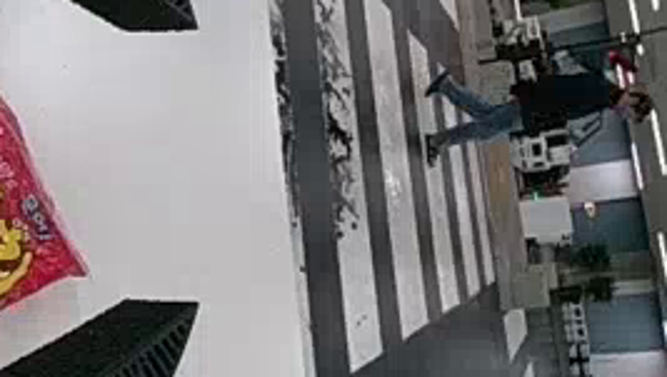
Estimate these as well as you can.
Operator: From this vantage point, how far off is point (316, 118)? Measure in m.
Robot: 2.551m from the camera.
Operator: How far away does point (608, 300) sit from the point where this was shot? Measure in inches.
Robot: 517.9in.
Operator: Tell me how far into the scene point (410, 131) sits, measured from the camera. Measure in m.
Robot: Roughly 3.935m from the viewpoint.
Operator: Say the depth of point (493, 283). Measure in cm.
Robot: 607.9cm, roughly.
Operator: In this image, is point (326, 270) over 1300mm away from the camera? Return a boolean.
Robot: true
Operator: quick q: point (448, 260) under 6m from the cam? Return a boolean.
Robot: true
